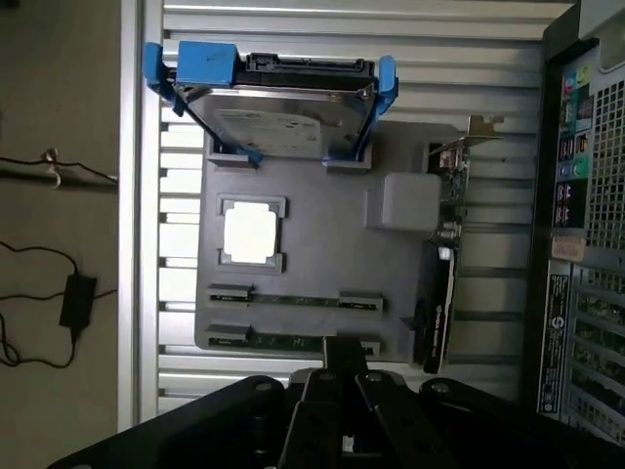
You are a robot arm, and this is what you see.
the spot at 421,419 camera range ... 84 mm
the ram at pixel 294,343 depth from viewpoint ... 327 mm
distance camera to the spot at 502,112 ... 332 mm
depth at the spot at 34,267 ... 1213 mm
